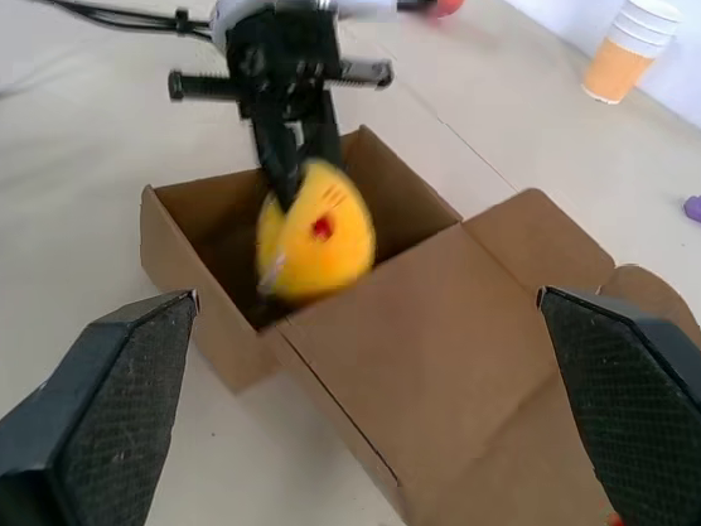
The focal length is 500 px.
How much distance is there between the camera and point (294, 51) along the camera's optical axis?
0.22 metres

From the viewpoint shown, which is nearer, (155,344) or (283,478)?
(155,344)

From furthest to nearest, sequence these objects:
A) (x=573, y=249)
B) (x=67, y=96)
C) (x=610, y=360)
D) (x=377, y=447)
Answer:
(x=67, y=96), (x=573, y=249), (x=377, y=447), (x=610, y=360)

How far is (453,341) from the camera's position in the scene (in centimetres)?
21.4

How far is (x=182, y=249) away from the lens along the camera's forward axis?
0.20 metres

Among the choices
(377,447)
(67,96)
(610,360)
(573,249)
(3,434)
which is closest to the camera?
(3,434)

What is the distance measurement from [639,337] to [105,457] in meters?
0.07

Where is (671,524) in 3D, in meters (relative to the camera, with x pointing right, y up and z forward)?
(0.042, -0.034, 0.064)

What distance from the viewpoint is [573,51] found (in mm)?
727

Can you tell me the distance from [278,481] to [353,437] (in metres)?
0.05

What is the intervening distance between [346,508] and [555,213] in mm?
180

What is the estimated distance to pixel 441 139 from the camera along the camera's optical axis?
0.47 m

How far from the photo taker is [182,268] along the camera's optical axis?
0.21m

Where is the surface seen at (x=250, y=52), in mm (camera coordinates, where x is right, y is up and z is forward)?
(-45, 95, 223)

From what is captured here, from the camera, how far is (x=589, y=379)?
0.277 feet

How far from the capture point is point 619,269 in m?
0.24

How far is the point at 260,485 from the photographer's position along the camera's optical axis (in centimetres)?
20.9

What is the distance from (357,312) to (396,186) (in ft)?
0.38

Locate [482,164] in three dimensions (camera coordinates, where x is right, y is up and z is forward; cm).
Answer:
(12.0, 9.0, 45.5)

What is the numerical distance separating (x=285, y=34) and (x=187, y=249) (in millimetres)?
102

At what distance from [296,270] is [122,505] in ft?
0.53

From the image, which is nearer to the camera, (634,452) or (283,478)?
(634,452)
